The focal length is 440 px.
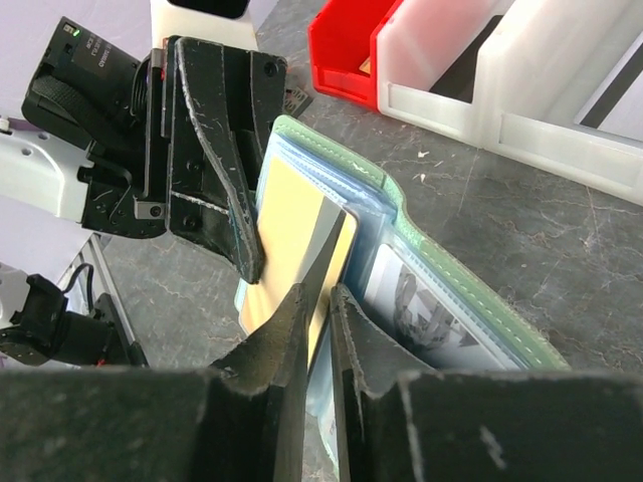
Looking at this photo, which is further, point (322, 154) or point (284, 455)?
point (322, 154)

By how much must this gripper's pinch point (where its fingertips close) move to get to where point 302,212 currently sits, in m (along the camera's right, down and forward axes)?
(-0.006, -0.028, 0.007)

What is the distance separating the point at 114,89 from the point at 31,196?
112 millimetres

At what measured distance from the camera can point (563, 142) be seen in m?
0.258

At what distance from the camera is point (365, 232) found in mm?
134

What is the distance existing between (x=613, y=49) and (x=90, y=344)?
2.003ft

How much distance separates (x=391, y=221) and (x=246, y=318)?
4.00 inches

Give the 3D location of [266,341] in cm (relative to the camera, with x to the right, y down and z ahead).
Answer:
(-1.2, 2.2, 9.3)

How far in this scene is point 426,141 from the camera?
0.388 m

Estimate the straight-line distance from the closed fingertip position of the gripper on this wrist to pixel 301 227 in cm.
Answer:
2.4

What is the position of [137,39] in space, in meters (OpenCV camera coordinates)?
(-0.313, -0.343, 0.737)

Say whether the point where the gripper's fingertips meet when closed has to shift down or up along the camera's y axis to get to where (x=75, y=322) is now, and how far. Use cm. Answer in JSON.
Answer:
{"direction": "down", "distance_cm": 8.5}

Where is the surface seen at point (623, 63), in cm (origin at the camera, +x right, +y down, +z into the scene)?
(20.8, -12.2, 29.6)

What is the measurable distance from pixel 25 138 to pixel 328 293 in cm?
27.0

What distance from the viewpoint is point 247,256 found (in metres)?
0.183

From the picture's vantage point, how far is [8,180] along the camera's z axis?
0.999ft

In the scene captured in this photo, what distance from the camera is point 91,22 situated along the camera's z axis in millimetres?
693

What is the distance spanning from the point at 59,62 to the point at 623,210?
0.346m

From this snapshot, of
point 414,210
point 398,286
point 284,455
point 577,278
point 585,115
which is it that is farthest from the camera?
point 414,210

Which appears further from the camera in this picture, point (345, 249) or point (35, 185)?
point (35, 185)

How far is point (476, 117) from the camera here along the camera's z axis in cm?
30.3

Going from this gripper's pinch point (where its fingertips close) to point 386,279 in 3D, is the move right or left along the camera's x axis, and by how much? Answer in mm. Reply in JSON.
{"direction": "right", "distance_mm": 20}

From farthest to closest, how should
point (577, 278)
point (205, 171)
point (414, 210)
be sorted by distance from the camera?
point (414, 210)
point (577, 278)
point (205, 171)

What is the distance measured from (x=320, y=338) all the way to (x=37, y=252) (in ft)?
2.696

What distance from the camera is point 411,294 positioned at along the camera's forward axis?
0.393 feet

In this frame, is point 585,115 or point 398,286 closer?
point 398,286

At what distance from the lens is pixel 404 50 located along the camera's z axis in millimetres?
372
